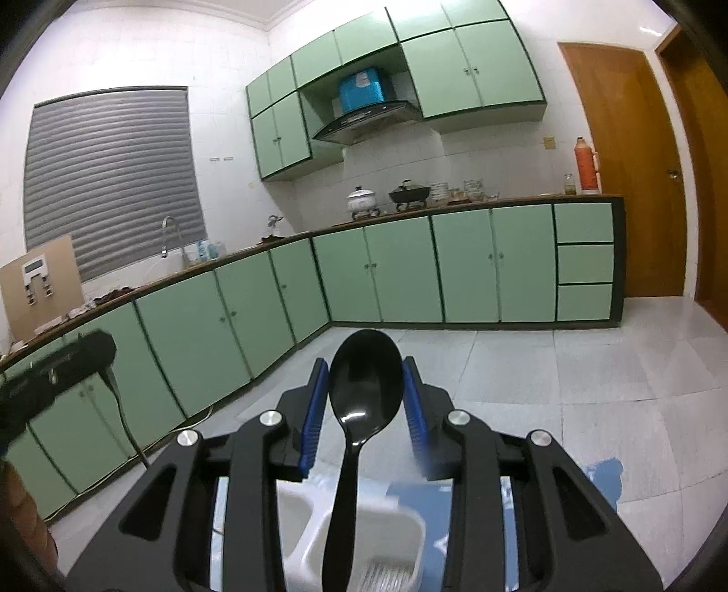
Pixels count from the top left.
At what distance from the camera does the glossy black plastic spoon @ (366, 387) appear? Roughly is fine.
11 cm.
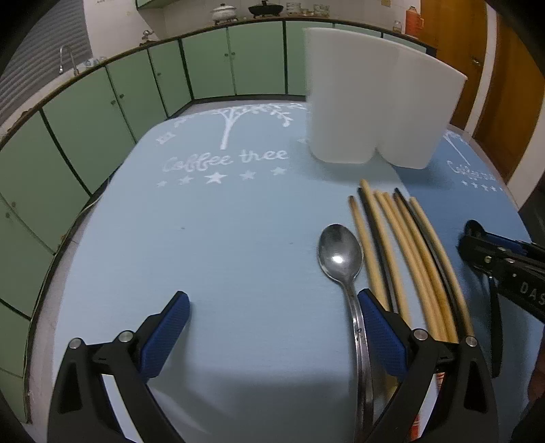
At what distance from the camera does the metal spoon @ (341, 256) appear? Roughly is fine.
12 cm.
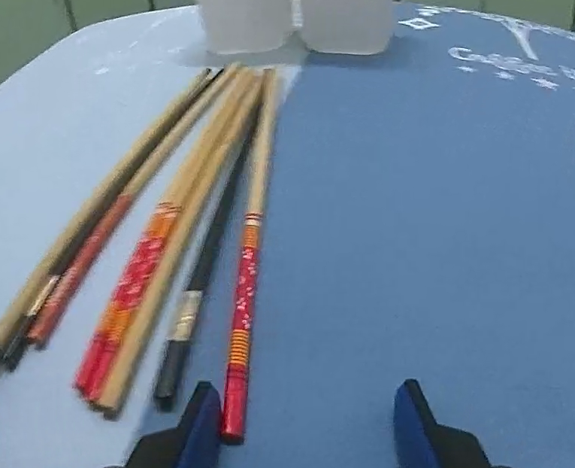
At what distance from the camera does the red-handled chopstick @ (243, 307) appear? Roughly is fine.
15 cm.
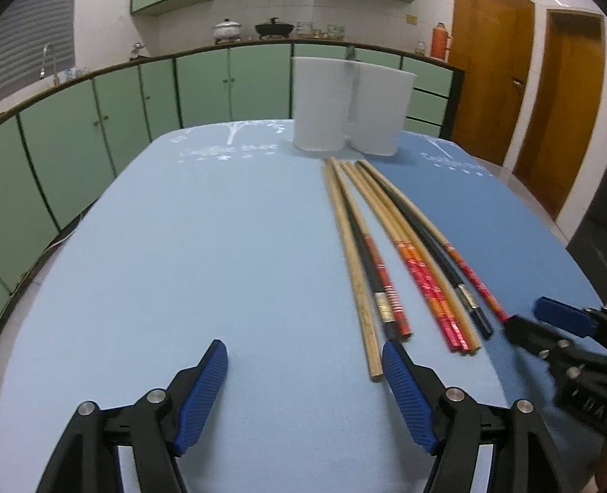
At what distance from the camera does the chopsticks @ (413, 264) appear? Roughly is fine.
17 cm.
